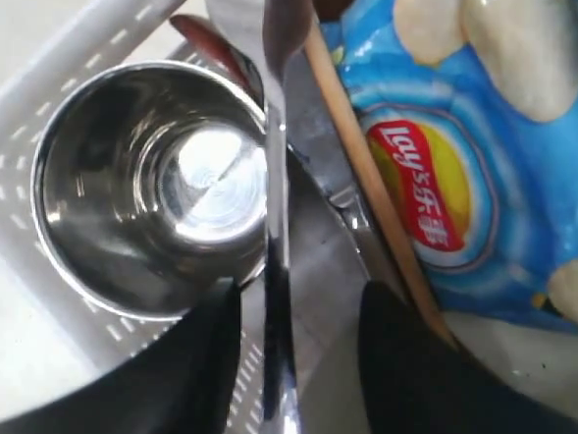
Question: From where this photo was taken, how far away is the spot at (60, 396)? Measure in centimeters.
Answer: Its depth is about 21.5 centimeters.

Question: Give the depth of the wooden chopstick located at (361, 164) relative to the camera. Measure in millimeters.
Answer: The wooden chopstick located at (361, 164) sits about 140 millimeters away.

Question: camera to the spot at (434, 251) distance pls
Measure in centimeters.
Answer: About 14.8 centimeters from the camera.

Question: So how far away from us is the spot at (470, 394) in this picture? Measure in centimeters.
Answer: I'd estimate 7.2 centimeters.

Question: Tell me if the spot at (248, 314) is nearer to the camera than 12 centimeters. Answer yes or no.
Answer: No.

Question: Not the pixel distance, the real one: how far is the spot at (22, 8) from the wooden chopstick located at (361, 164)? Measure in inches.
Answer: That's roughly 6.5 inches.

